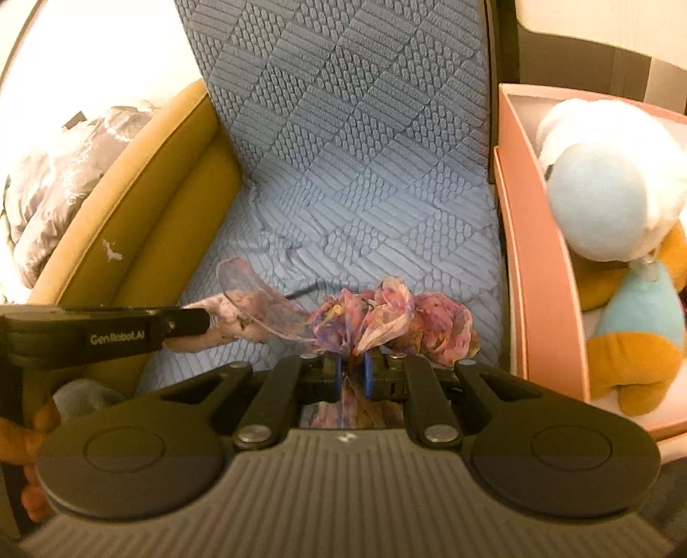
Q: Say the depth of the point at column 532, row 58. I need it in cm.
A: 24 cm
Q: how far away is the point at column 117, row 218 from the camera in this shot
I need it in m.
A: 0.25 m
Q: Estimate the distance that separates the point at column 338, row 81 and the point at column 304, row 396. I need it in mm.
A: 337 mm
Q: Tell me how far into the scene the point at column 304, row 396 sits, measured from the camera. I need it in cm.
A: 9 cm
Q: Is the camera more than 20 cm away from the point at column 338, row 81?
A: yes
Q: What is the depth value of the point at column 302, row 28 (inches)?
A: 10 in
